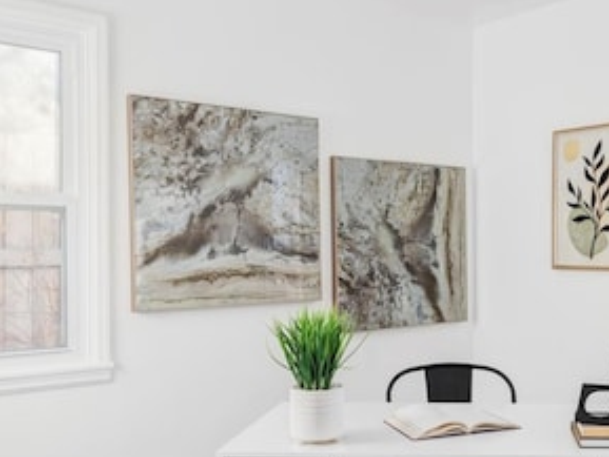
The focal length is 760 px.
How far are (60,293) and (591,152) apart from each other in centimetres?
238

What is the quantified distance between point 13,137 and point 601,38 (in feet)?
8.28

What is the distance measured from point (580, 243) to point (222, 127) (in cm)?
174

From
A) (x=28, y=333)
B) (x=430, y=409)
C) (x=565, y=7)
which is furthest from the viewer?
(x=565, y=7)

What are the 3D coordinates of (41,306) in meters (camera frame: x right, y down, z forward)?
(-0.96, 0.30, 3.08)

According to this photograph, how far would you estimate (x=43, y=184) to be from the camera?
309cm

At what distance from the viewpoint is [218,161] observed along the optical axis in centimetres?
333

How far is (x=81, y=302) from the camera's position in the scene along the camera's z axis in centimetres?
312

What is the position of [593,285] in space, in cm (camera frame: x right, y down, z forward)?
(138, 27, 346)

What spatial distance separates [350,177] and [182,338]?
3.60 ft

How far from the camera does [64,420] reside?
302 cm

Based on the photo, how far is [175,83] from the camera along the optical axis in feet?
10.8

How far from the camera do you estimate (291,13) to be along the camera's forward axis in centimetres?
359

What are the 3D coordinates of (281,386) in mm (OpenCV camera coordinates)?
(-96, 721, 3516)

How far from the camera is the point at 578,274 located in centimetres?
354

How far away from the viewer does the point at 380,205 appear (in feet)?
12.5

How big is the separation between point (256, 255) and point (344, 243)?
1.59ft

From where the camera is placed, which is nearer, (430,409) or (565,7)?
(430,409)

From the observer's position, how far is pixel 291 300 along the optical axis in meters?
3.52

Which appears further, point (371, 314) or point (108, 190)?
point (371, 314)

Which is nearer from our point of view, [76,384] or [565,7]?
[76,384]

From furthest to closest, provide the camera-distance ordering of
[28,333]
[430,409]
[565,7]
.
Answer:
[565,7] → [28,333] → [430,409]

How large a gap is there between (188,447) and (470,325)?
168 cm
